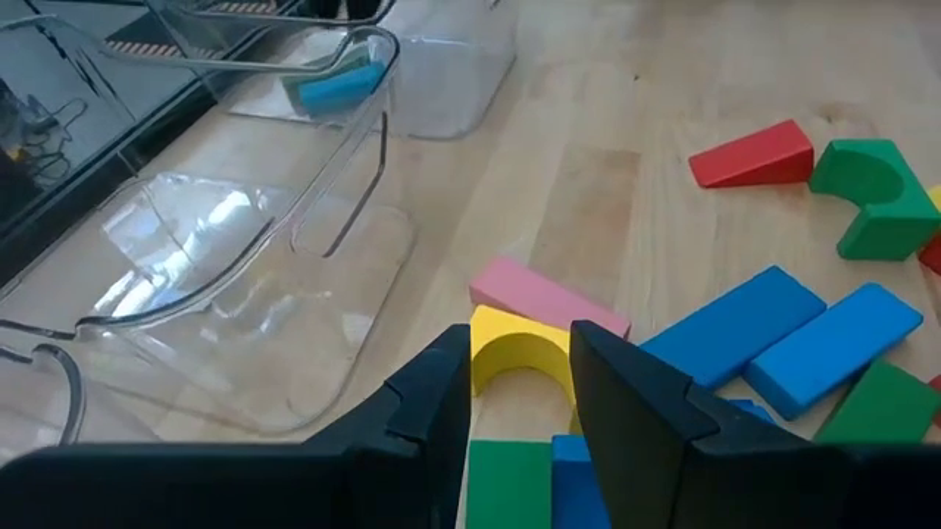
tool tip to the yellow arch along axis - 0.083m
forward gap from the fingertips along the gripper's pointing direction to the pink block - 0.105m
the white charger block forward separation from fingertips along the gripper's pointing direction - white charger block not found
